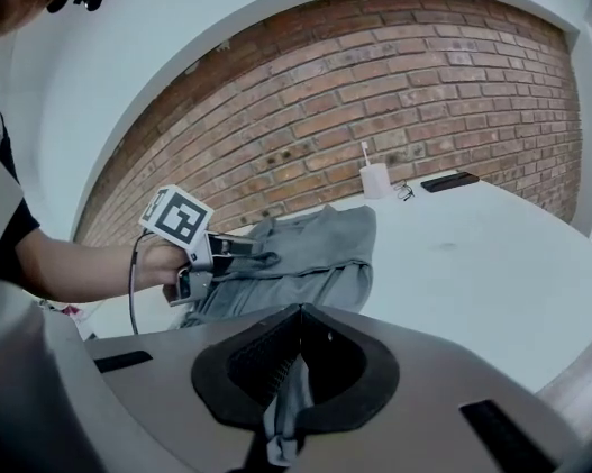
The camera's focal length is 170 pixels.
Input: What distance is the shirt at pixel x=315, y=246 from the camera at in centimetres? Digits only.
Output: 36.7
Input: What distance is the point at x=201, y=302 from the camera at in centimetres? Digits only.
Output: 31.8
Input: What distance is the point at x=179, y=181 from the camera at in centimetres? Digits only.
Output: 66.7
